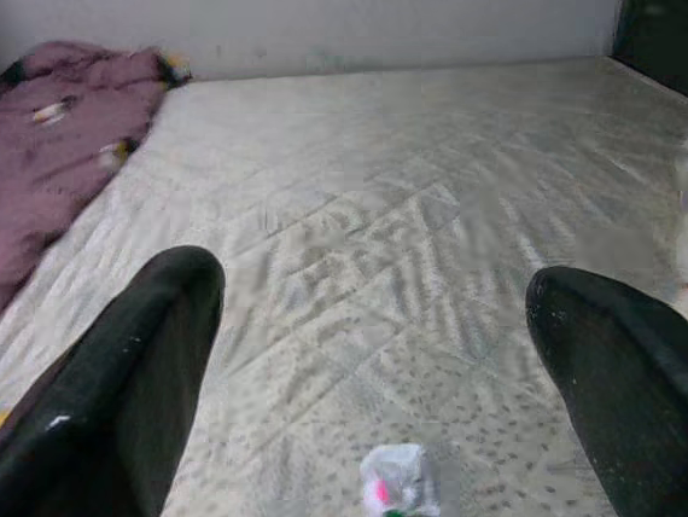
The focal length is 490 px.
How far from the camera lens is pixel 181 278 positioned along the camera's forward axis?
0.085 metres

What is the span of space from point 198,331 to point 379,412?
0.439 meters

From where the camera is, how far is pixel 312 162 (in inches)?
37.55

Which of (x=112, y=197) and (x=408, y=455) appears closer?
(x=408, y=455)

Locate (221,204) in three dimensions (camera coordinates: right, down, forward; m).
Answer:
(-0.212, -0.093, 0.847)

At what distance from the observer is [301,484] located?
0.444m

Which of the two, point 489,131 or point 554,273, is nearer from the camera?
point 554,273

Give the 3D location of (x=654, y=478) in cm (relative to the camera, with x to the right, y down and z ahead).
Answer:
(4.2, 3.0, 6.6)

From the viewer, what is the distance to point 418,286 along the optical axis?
0.650 metres

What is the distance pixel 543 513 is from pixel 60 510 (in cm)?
44.9

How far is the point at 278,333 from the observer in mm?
596

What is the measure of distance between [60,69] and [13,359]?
1008 mm

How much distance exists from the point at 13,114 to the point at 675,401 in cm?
140.2

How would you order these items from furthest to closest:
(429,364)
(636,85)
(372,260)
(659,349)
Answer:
(636,85) → (372,260) → (429,364) → (659,349)

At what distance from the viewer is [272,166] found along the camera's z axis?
949 mm

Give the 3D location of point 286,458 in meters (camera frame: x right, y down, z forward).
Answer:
(-0.054, 0.188, 0.465)

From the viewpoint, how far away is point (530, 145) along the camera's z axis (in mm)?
963

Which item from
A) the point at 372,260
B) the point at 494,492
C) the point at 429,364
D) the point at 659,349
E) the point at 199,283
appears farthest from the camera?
the point at 372,260

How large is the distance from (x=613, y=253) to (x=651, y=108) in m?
0.594

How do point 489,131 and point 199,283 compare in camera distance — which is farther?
point 489,131

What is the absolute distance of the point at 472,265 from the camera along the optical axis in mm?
679

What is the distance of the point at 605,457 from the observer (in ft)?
0.252

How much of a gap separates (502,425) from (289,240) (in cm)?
40.8
